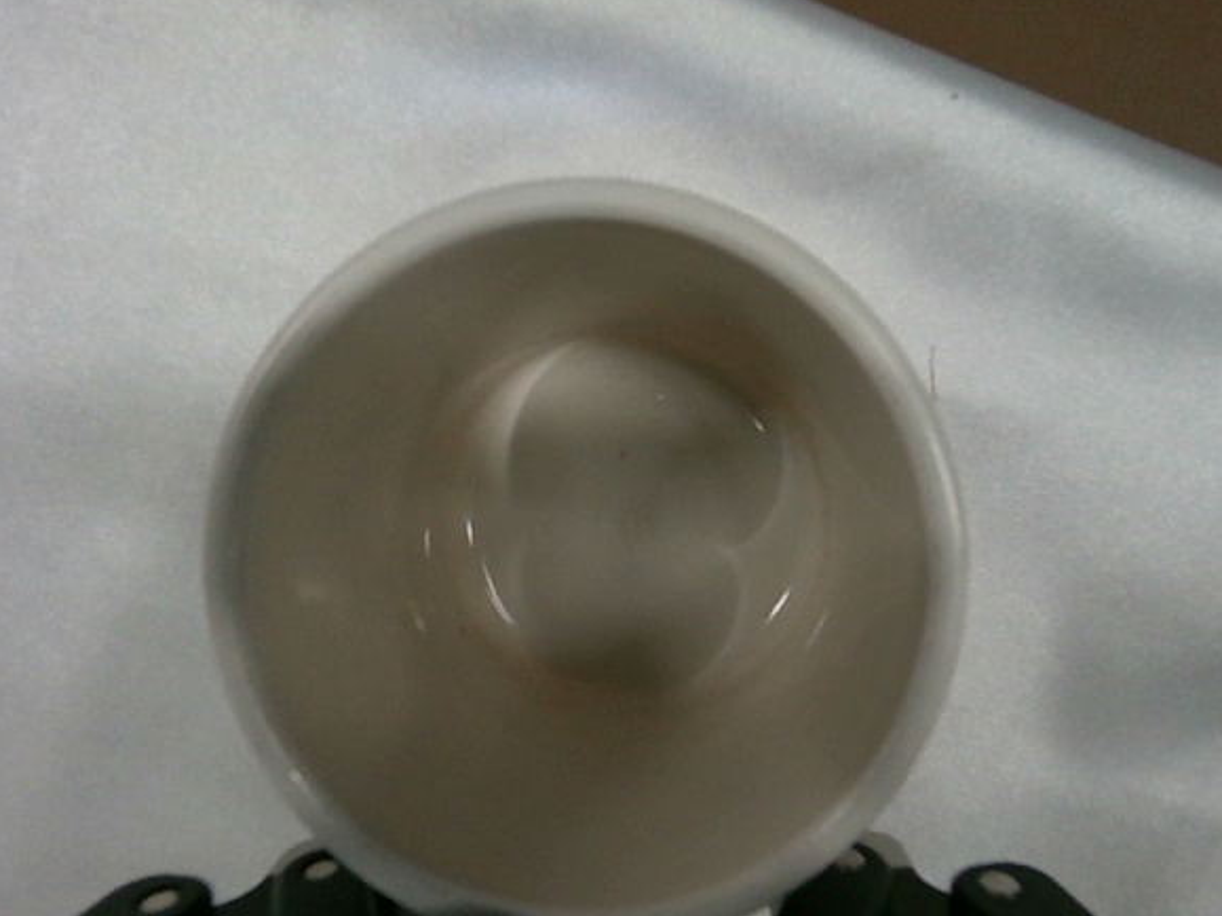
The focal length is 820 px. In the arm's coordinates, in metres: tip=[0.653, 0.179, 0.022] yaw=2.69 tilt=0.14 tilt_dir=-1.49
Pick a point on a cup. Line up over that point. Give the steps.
Cup: pixel (585, 566)
Where the gripper would land: (605, 777)
Gap right in the image ≈ -0.004 m
Gap up in the image ≈ 0.041 m
Image right, in the arm's axes = (cos(yaw), sin(yaw)) = (cos(2.69), sin(2.69)) = (-0.900, 0.436)
Image up, in the arm's axes = (-sin(yaw), cos(yaw)) = (-0.436, -0.900)
Move = gap right × image right + gap up × image up = -0.004 × (-0.900, 0.436) + 0.041 × (-0.436, -0.900) = (-0.014, -0.039) m
New position = tip + move = (0.653, 0.179) + (-0.014, -0.039) = (0.639, 0.140) m
Length of the move = √((-0.014)² + (-0.039)²) = 0.041 m
Lined up before moving (within 0.02 m)? 0.041 ≥ 0.02, so no
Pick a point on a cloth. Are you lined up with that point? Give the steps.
Cloth: pixel (1106, 302)
Where the gripper would land: (605, 777)
Gap right in the image ≈ 0.105 m
Gap up in the image ≈ 0.094 m
Image right, in the arm's axes = (cos(yaw), sin(yaw)) = (cos(2.69), sin(2.69)) = (-0.900, 0.436)
Image up, in the arm's axes = (-sin(yaw), cos(yaw)) = (-0.436, -0.900)
Move = gap right × image right + gap up × image up = 0.105 × (-0.900, 0.436) + 0.094 × (-0.436, -0.900) = (-0.135, -0.039) m
New position = tip + move = (0.653, 0.179) + (-0.135, -0.039) = (0.518, 0.140) m
Length of the move = √((-0.135)² + (-0.039)²) = 0.141 m
Lined up (within 0.02 m)? 0.141 ≥ 0.02, so no
